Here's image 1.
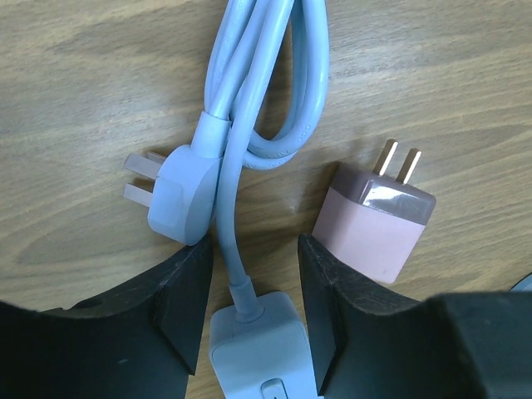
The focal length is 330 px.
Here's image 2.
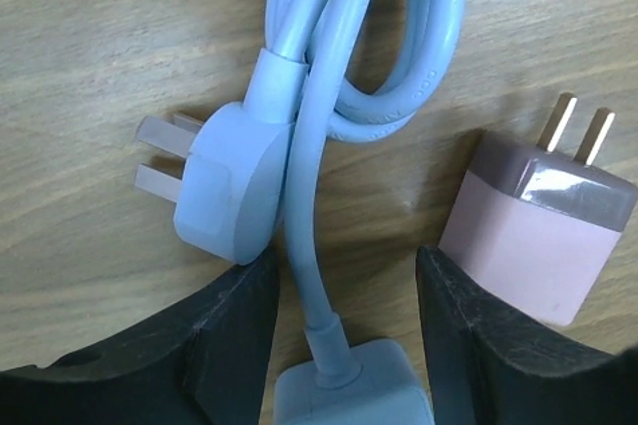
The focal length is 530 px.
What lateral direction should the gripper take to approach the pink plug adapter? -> right
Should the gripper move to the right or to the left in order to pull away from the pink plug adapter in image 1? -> left
